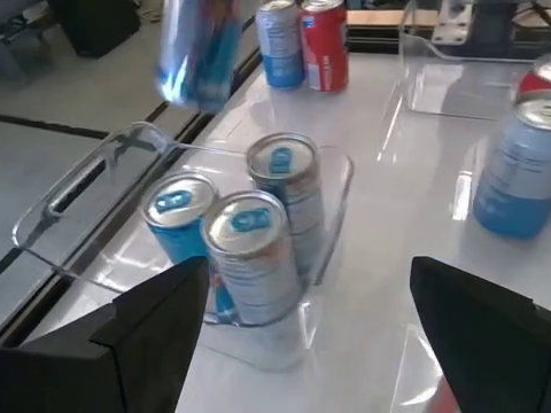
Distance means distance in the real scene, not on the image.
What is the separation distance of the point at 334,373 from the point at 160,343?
0.257 metres

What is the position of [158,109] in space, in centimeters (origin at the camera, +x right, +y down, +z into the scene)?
(-76.1, -63.5, 244.5)

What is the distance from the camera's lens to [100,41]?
3.266 m

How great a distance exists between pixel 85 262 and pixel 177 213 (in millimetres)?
227

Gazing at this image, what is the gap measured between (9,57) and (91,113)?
1.228 meters

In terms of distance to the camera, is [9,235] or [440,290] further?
[9,235]

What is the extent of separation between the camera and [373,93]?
0.557 m

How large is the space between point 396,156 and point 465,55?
0.263m

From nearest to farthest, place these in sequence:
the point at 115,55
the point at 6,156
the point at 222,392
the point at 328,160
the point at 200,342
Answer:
the point at 222,392 < the point at 200,342 < the point at 328,160 < the point at 6,156 < the point at 115,55

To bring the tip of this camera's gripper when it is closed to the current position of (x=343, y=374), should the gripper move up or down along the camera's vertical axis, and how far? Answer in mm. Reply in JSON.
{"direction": "down", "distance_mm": 115}

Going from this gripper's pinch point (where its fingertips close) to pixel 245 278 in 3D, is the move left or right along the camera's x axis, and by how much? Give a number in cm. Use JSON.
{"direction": "left", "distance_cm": 3.1}

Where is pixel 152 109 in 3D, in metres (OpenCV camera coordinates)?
(-0.811, -0.639, 2.460)

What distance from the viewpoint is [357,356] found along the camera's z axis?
0.994ft

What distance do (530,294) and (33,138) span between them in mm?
2845

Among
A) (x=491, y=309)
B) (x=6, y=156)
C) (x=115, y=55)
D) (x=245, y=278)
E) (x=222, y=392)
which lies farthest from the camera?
(x=115, y=55)

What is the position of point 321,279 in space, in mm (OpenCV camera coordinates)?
(44, 69, 352)

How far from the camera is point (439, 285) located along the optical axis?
90 mm

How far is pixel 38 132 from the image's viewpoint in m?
2.490

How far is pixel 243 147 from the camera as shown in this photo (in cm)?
52.0

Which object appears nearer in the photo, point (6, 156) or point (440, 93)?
point (440, 93)

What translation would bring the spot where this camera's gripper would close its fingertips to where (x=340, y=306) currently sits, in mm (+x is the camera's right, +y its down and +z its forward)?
(47, 71, 225)

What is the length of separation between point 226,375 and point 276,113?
0.384m

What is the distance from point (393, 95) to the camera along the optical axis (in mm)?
544

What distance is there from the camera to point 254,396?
296mm

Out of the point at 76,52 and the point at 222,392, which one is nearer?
the point at 222,392

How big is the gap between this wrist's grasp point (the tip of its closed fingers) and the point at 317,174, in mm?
168

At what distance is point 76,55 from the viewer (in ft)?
11.062
